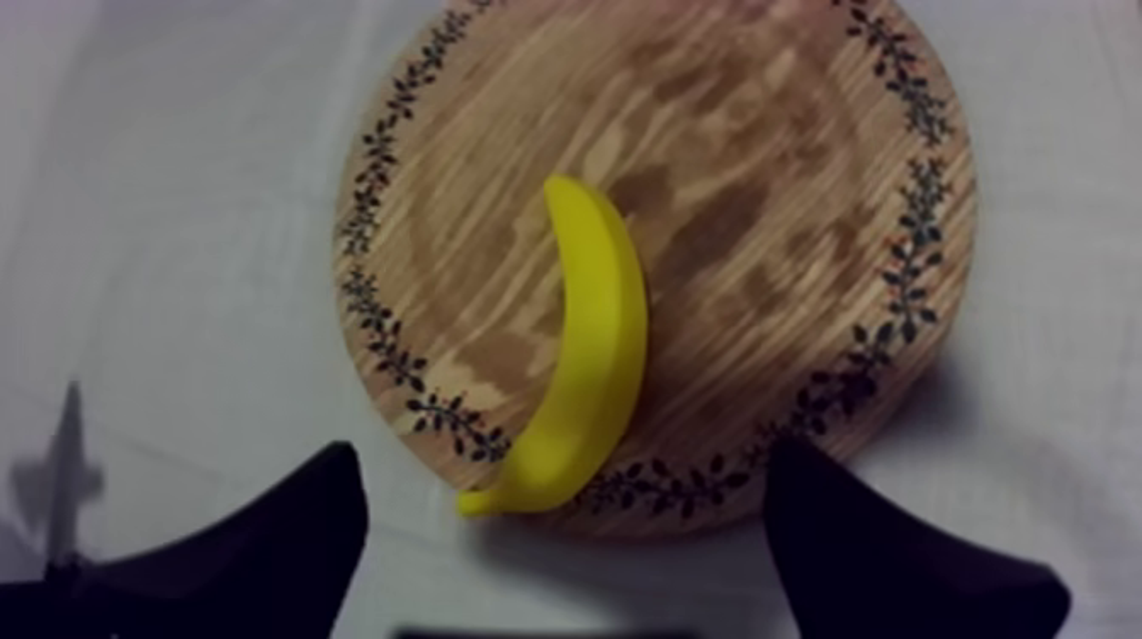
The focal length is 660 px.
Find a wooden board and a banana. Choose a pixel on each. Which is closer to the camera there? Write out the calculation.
Wooden board: pixel (755, 116), depth ≈ 27.6 cm
Banana: pixel (565, 444), depth ≈ 23.6 cm
Compare the depths: 23.6 < 27.6
Answer: banana
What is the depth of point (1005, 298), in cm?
22.7
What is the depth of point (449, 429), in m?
0.284
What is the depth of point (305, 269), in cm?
34.4
